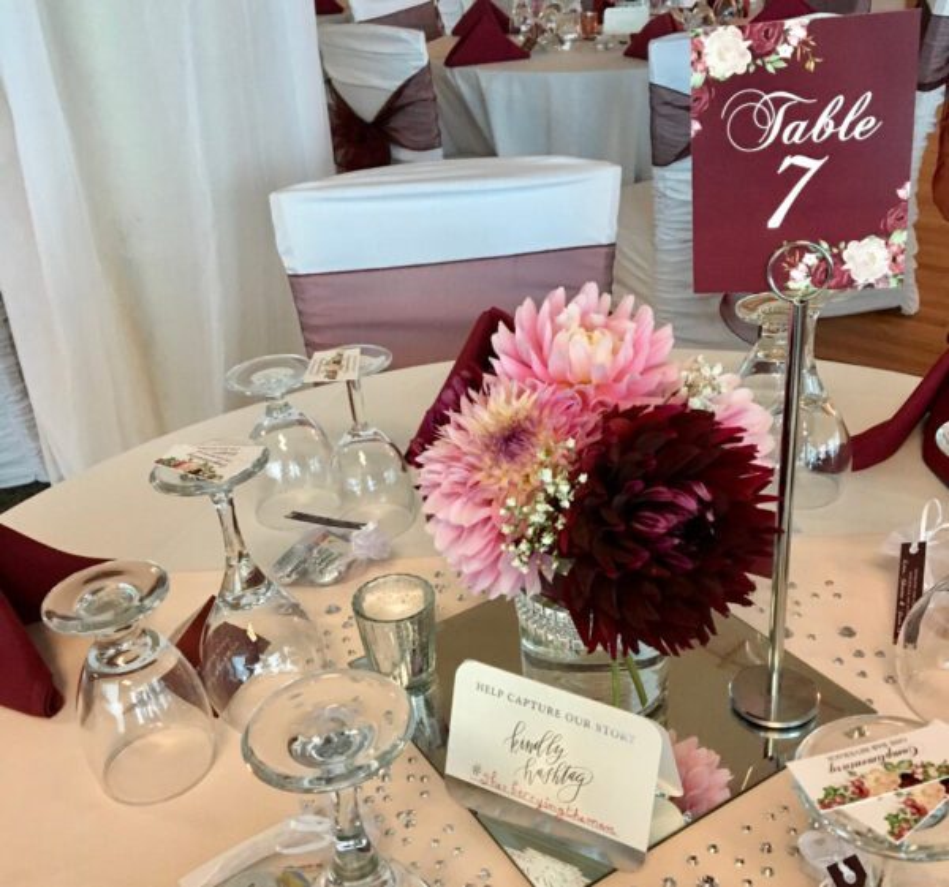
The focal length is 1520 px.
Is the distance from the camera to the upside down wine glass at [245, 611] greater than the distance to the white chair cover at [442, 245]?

Nope

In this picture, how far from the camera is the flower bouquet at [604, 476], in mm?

807 millimetres

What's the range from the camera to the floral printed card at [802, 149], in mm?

866 millimetres

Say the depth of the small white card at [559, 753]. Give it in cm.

88.3 centimetres

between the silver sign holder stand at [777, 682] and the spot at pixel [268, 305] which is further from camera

The spot at pixel [268, 305]

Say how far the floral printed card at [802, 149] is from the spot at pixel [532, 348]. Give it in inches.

7.5 inches

